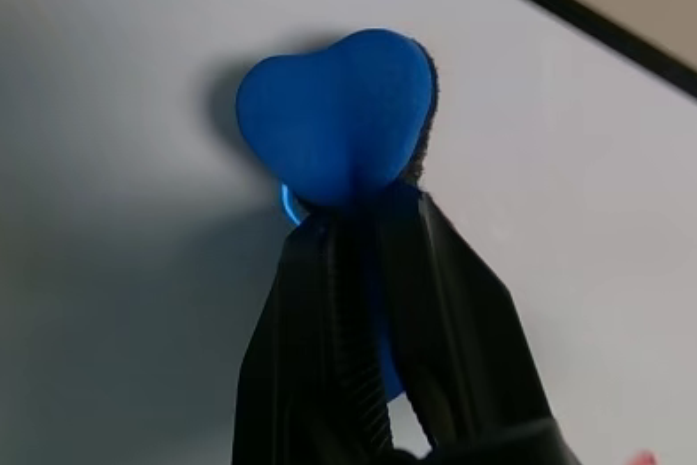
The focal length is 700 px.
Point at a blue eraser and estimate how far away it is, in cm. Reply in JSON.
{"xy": [330, 110], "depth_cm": 13.5}
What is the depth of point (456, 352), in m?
0.085
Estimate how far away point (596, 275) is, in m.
0.176
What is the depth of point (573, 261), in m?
0.176
